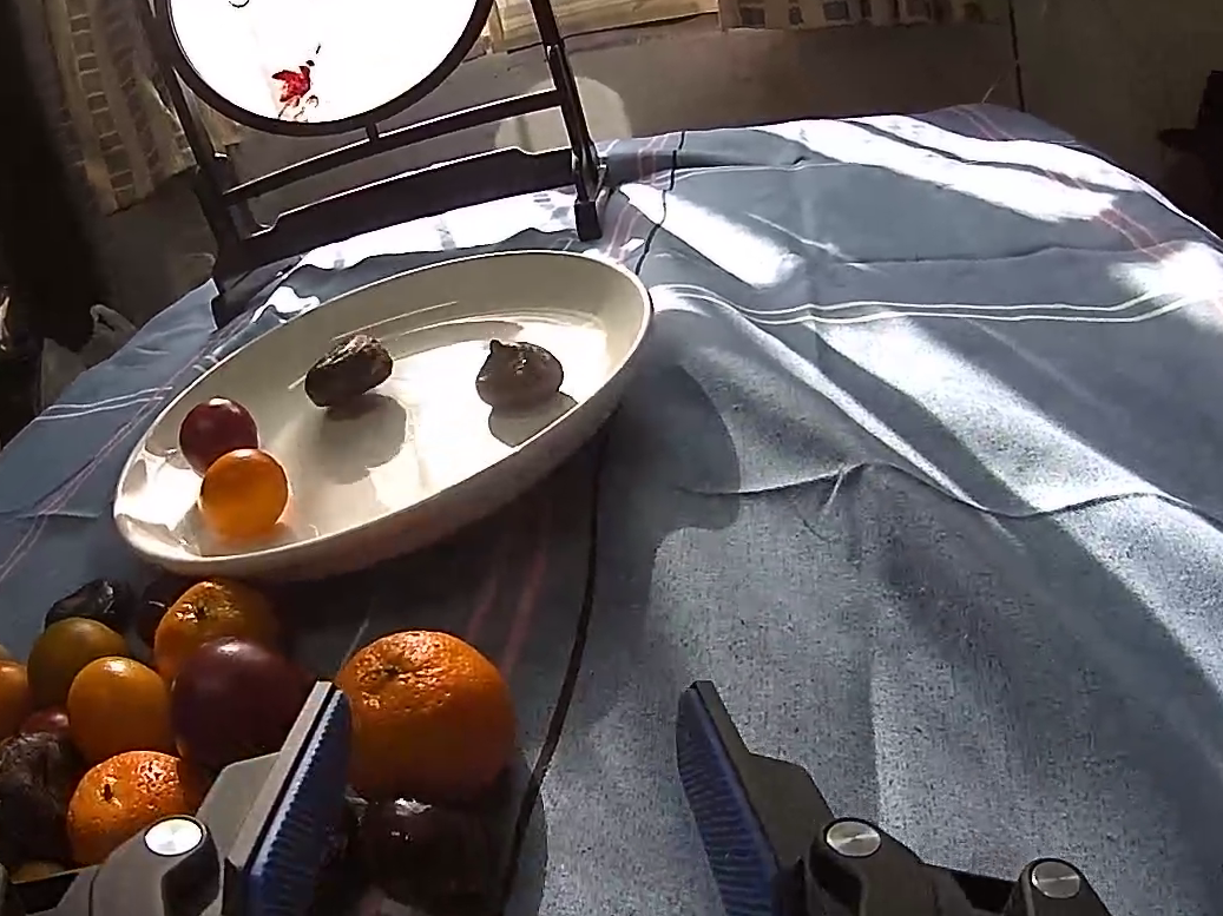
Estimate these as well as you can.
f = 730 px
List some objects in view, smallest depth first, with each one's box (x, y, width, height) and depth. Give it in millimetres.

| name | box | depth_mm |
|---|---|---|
| yellow-orange cherry tomato | [199, 448, 90, 92] | 267 |
| brown mushroom | [475, 340, 89, 70] | 293 |
| white oval plate | [113, 251, 538, 328] | 294 |

